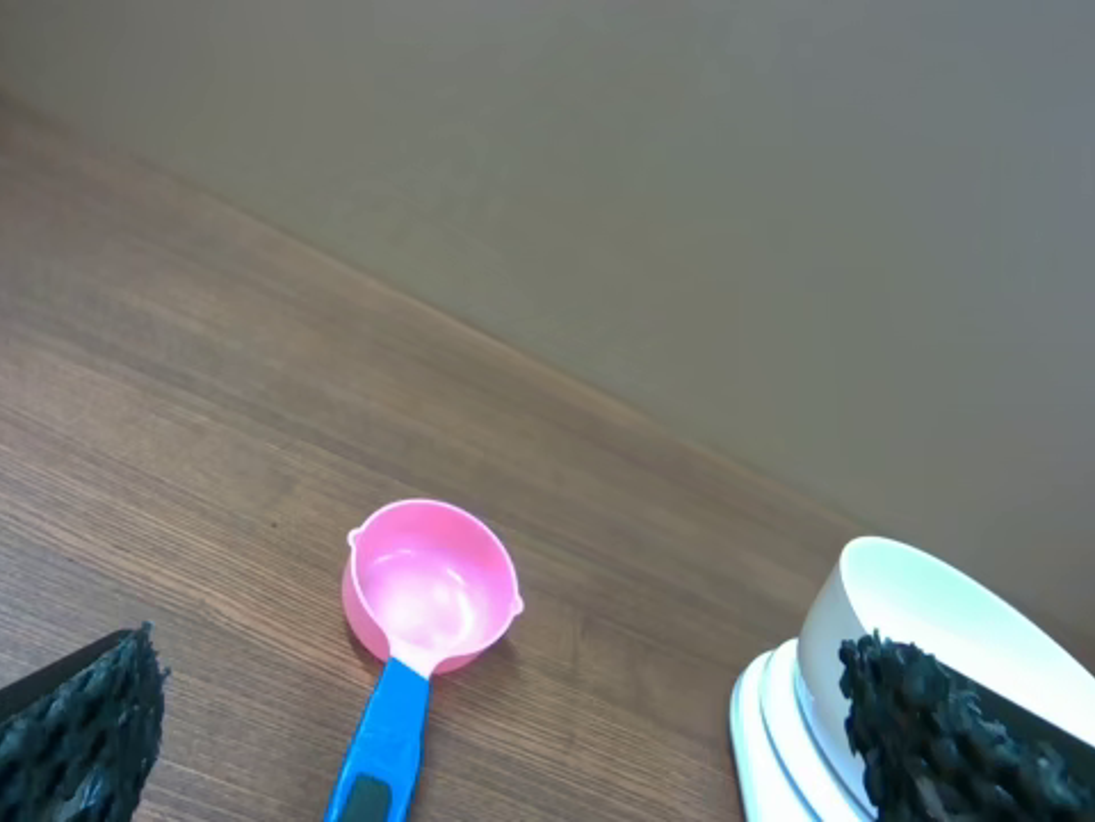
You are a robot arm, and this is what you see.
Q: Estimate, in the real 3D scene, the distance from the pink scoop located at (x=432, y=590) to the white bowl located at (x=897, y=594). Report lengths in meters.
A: Approx. 0.245 meters
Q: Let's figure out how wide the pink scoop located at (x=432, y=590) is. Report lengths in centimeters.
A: Approx. 7.4 centimeters
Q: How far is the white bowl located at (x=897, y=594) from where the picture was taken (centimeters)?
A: Approx. 38.7 centimeters
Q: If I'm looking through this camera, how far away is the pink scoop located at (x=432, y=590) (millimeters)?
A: Approx. 334 millimeters
